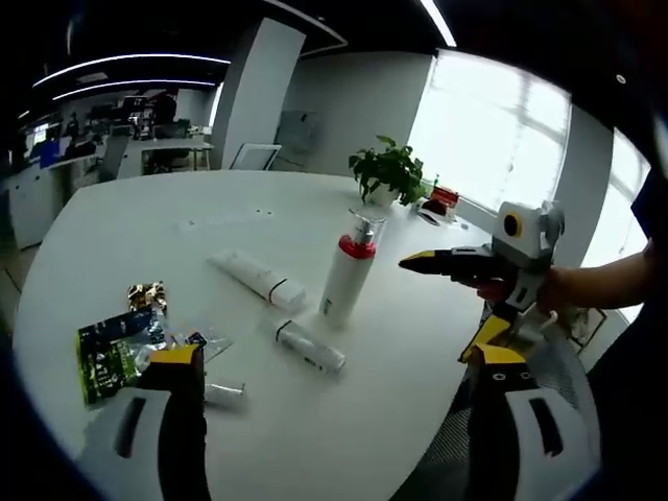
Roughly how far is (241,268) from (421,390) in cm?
32.3

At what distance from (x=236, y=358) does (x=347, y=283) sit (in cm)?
16.3

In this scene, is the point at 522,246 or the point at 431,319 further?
the point at 431,319

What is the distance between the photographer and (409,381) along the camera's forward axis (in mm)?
243

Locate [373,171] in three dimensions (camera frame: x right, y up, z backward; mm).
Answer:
(159, 359, -967)

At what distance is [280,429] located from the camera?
0.509 feet

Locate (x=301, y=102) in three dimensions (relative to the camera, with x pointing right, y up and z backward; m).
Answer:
(-0.627, 2.444, -3.053)

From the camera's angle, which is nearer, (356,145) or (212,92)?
(356,145)

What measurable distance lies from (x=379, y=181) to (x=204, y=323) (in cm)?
89.9

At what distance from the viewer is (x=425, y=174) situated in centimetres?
232.1

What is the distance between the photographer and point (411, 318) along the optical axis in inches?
14.28

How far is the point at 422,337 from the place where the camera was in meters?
0.324

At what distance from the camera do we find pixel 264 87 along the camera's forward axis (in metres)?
2.148

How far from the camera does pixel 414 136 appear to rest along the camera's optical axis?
227.4 cm

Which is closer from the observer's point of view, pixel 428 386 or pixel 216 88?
pixel 428 386

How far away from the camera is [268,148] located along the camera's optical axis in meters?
1.230

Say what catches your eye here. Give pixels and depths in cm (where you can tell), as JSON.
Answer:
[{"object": "leafy green potted plant", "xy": [389, 172], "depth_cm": 92.3}, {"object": "red band", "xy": [357, 247]}, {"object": "round white desk", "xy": [125, 251]}, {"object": "short silvery-white bottle", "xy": [311, 348], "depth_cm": 23.1}, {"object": "clear cap", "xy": [223, 392]}]

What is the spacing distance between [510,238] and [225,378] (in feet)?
1.121
